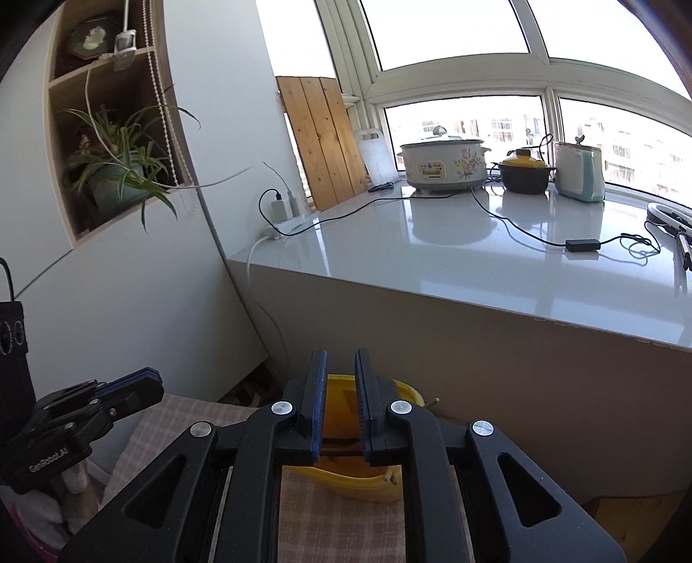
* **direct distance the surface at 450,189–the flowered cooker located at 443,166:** 6.7cm.
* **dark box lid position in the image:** Dark box lid not found.
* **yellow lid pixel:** 523,162
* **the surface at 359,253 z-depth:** 44.1cm.
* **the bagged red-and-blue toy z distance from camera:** Not found.
